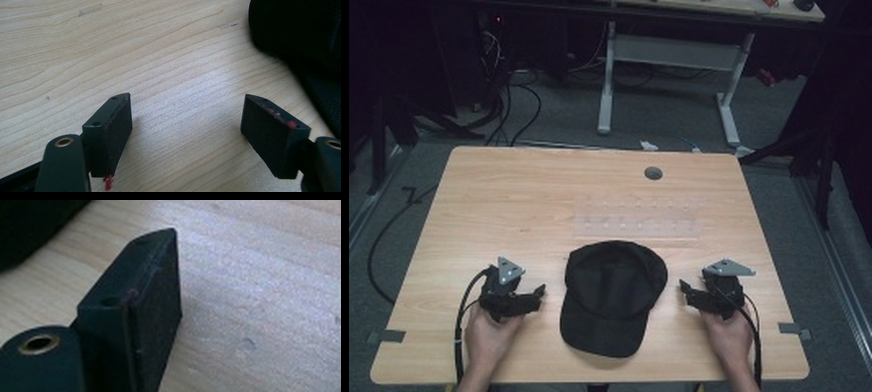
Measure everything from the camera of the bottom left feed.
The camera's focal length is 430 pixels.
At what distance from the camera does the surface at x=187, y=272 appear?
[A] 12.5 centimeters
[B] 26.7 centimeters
[A] 12.5 centimeters
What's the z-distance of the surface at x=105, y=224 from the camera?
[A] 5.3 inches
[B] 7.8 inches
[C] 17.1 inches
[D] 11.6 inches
[A] 5.3 inches
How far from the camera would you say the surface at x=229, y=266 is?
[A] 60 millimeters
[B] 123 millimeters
[B] 123 millimeters
